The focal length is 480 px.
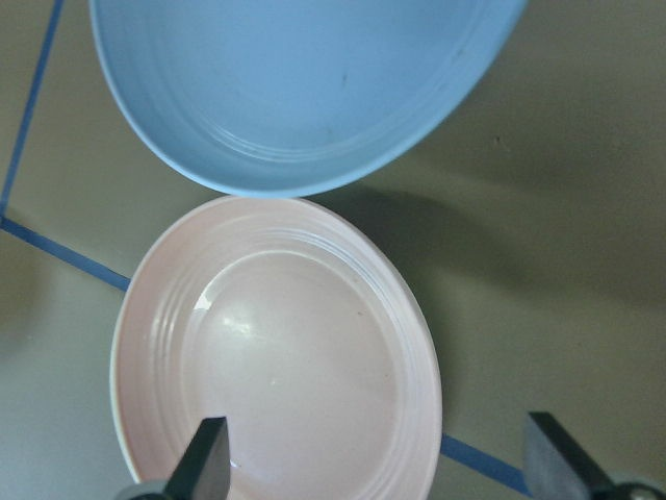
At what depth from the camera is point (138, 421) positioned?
0.985 feet

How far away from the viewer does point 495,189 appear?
10.04 inches

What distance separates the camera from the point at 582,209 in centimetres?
23.8

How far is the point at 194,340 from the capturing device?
313mm

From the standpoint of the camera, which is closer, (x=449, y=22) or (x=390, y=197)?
(x=449, y=22)

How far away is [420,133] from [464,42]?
0.055 meters

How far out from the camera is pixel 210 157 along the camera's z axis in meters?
0.242

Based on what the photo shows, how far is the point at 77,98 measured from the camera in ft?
1.252

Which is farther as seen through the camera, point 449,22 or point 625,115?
point 625,115

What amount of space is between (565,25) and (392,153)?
0.139m

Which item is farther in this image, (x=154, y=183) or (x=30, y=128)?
(x=30, y=128)

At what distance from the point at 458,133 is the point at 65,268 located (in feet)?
1.011

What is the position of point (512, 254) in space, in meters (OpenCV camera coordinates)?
(0.090, 0.003, 0.249)

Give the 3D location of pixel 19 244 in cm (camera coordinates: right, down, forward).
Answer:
(-26.2, -0.4, 39.5)

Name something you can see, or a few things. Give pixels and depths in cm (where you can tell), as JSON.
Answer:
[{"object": "blue plate", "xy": [303, 84]}, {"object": "pink plate", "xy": [282, 365], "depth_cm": 29.0}]

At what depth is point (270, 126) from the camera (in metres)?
0.248

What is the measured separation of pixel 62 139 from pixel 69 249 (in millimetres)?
90

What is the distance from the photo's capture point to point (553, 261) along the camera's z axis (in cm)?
24.1
